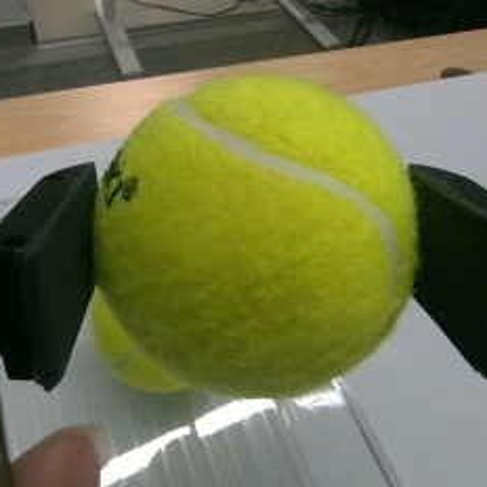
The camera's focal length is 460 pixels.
[request] How much distance separates the camera from the tennis ball located at (255, 238)? Measure in cm. A rough figure will do.
[reply] 8 cm
[request] More than 20 cm wide: is that true of the tennis ball located at (255, 238)?
[reply] nope
